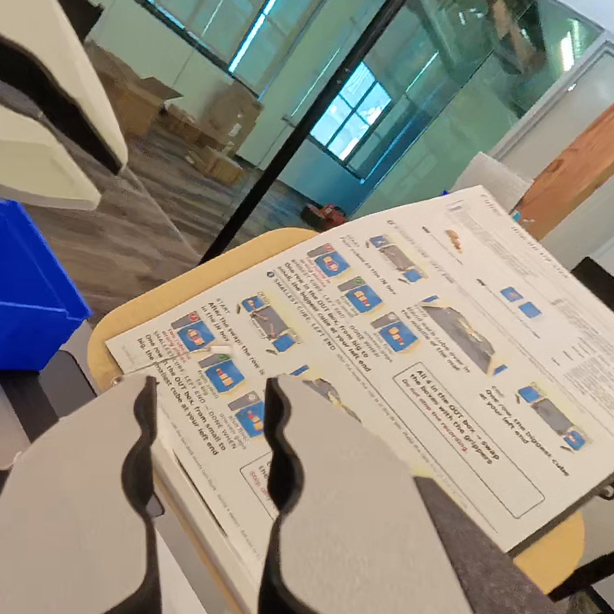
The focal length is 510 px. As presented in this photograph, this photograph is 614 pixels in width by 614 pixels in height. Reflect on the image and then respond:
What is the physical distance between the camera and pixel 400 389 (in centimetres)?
39.5

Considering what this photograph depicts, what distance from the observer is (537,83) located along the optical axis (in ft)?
16.065

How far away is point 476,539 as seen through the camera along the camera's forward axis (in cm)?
8.0

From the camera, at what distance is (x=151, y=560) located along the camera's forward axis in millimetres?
66

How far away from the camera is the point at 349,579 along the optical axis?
2.70 inches

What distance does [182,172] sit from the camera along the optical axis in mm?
5142

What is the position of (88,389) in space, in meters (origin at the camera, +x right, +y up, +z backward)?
(-0.274, -0.102, -0.589)

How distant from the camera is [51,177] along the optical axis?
142 mm

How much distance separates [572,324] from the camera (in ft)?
1.650

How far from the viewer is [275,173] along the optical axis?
1.916 metres

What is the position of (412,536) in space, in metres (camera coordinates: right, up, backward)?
(0.016, -0.037, -0.079)
